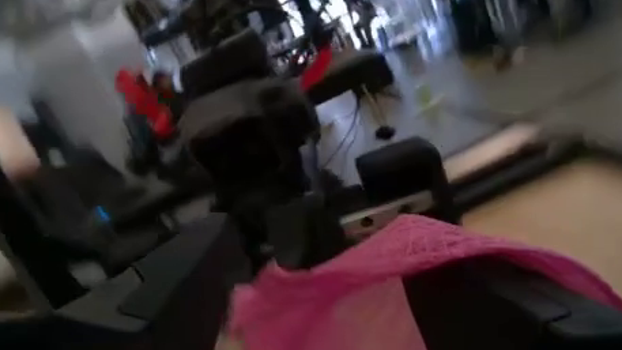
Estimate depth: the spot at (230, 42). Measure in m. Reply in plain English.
0.274 m or so.
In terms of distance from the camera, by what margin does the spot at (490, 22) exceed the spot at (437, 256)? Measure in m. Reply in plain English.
The spot at (490, 22) is 4.467 m farther back.
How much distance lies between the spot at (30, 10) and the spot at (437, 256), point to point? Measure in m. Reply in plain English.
My estimate is 4.739 m.
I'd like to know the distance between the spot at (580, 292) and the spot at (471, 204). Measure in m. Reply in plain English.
The distance is about 0.593 m.
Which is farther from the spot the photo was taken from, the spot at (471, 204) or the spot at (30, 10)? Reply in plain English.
That would be the spot at (30, 10).
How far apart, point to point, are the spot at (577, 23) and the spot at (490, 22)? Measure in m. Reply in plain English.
About 0.745 m apart.
